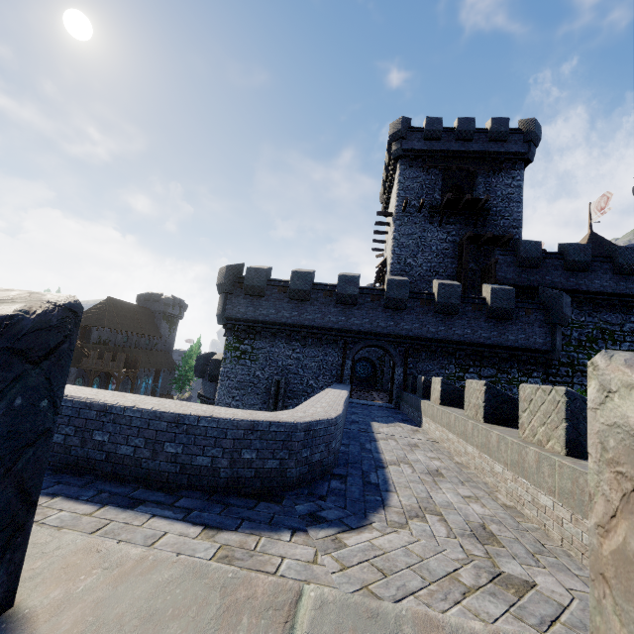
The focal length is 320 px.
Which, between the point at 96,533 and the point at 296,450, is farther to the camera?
the point at 296,450

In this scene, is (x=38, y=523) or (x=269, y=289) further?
(x=269, y=289)

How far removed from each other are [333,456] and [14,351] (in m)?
5.74

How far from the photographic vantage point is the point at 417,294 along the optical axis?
19.6m

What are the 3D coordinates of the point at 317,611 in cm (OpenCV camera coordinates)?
(0, 104, 111)

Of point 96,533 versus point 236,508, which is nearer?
point 96,533

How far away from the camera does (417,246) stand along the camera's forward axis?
25.2m

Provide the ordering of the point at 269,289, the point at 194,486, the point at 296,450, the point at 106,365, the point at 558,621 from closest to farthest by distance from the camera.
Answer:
the point at 558,621
the point at 194,486
the point at 296,450
the point at 269,289
the point at 106,365

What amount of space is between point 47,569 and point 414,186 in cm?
2896

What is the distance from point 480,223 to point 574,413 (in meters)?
23.9

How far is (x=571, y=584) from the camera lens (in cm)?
328

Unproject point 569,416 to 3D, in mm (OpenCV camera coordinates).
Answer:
(3703, 1462, 4656)

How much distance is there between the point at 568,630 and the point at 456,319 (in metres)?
17.8

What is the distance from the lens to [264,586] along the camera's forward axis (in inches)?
47.4

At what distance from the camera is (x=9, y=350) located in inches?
35.4

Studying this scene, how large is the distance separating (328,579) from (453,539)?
1.89 m

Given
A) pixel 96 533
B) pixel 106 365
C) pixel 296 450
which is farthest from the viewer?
pixel 106 365

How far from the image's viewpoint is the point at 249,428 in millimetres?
4641

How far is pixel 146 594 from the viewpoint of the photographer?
110 cm

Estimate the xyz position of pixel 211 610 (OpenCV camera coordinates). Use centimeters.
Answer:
(-35, 98, 106)

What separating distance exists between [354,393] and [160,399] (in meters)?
22.8

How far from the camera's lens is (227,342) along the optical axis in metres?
21.1

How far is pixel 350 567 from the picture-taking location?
3150mm
